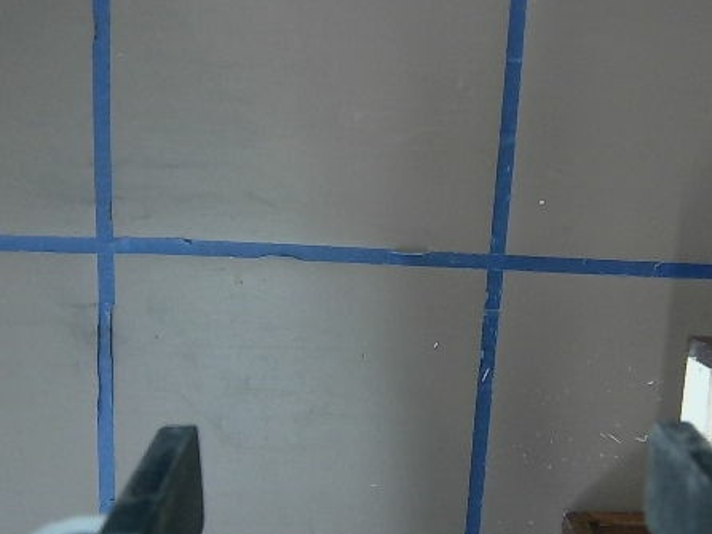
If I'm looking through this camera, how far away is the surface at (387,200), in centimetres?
About 45.2 cm.

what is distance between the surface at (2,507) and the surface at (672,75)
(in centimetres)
About 50.2 cm.

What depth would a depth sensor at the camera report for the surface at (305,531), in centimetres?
About 49.6 cm.

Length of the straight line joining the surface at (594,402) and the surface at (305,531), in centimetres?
About 20.6 cm.

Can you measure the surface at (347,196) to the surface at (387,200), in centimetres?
About 2.4 cm.

